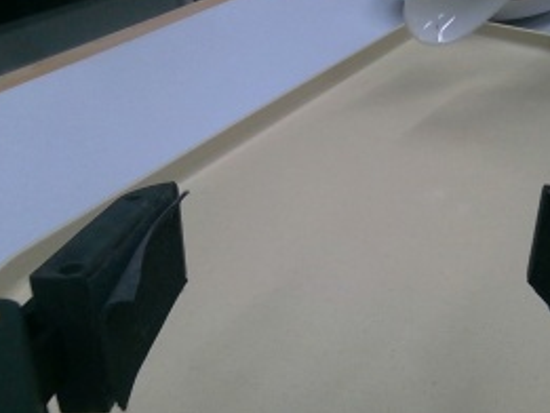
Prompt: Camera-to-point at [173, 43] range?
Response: Around 43.2 cm.

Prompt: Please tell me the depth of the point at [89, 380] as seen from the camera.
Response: Roughly 6.8 cm from the viewpoint.

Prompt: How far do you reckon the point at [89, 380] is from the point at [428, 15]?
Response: Around 27.8 cm.

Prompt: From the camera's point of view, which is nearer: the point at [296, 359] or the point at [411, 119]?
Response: That's the point at [296, 359].

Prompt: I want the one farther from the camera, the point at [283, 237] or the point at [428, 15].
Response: The point at [428, 15] is further away.

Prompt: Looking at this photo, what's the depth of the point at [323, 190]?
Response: I'd estimate 24.0 cm.

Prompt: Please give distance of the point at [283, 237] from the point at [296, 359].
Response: Around 6.4 cm.

